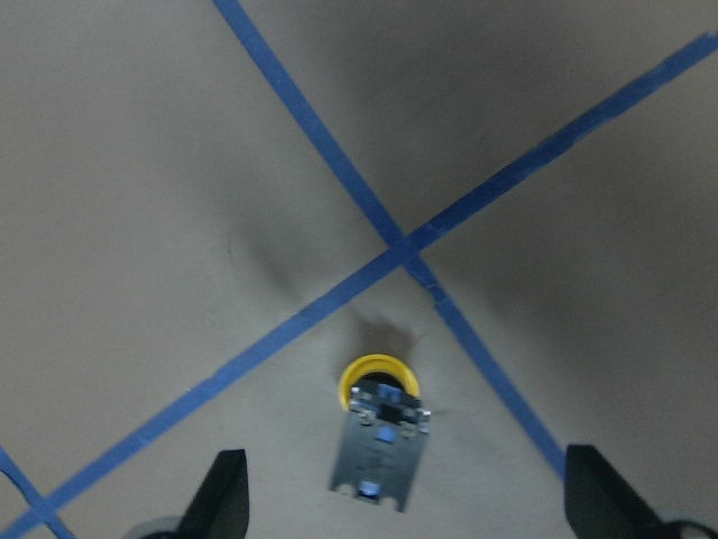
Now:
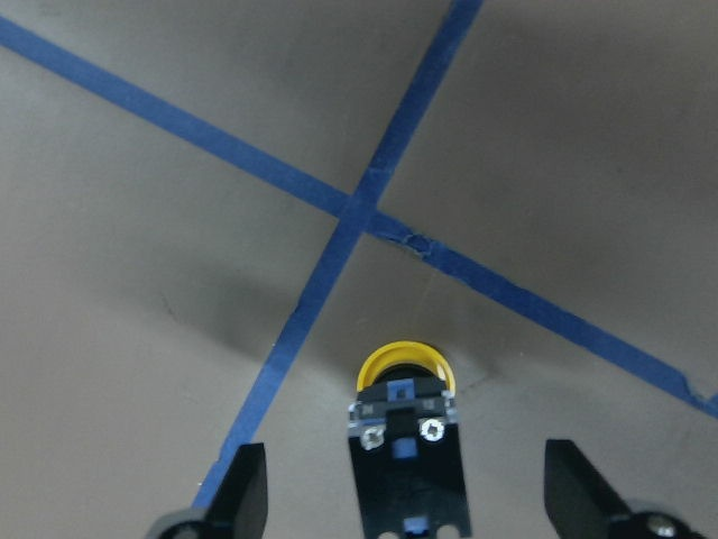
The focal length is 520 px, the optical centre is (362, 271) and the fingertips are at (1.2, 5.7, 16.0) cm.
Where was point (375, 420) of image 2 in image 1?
[369, 406]
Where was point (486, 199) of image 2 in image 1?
[500, 285]
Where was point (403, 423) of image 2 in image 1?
[389, 417]
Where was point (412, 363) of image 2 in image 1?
[394, 377]
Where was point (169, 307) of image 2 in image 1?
[231, 247]
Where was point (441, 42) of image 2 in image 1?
[521, 163]
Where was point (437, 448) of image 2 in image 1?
[407, 444]
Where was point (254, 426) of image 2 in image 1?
[250, 365]
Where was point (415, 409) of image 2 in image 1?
[401, 411]
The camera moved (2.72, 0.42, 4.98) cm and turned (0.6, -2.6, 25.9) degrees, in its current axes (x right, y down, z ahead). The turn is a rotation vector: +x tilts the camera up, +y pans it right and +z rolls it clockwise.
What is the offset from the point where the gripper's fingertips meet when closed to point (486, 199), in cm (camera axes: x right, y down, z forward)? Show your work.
In image 1: (500, 285)
Lens distortion: small
Without the rotation = (500, 285) rotated by (-0.6, 2.6, -25.9) degrees = (518, 223)
Shift in x = 518 - 486 = 32 px
Pixels from centre = 518 - 362 = 156 px
Depth = (focal length · move right - pixels from centre · move ahead) / shift = (520 · 2.72 - 156 · 4.98) / 32 = (1414.4 - 776.88) / 32 = 637.52 / 32 = 19.9 cm
Right of the camera = (x - centre x) · depth / focal length = (486 - 362) · 19.9 / 520 = 4.7 cm
Down from the camera = (y - centre y) · depth / focal length = (199 - 271) · 19.9 / 520 = -2.8 cm
From the fingertips = (right, down, depth) - fingertips = (4.7, -2.8, 19.9) - (1.2, 5.7, 16.0) = (3.5, -8.5, 3.9) cm
Is that point where the fingertips would close? no
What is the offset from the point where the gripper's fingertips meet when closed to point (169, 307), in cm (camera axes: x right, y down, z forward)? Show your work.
In image 1: (231, 247)
Lens distortion: small
Without the rotation = (231, 247) rotated by (-0.6, 2.6, -25.9) degrees = (259, 306)
Shift in x = 259 - 169 = 90 px
Pixels from centre = 259 - 362 = -103 px
Depth = (focal length · move right - pixels from centre · move ahead) / shift = (520 · 2.72 - (-103) · 4.98) / 90 = (1414.4 - (-512.94)) / 90 = 1927.34 / 90 = 21.4 cm
Right of the camera = (x - centre x) · depth / focal length = (169 - 362) · 21.4 / 520 = -7.9 cm
Down from the camera = (y - centre y) · depth / focal length = (307 - 271) · 21.4 / 520 = 1.5 cm
From the fingertips = (right, down, depth) - fingertips = (-7.9, 1.5, 21.4) - (1.2, 5.7, 16.0) = (-9.1, -4.2, 5.4) cm
Is that point where the fingertips would close? no
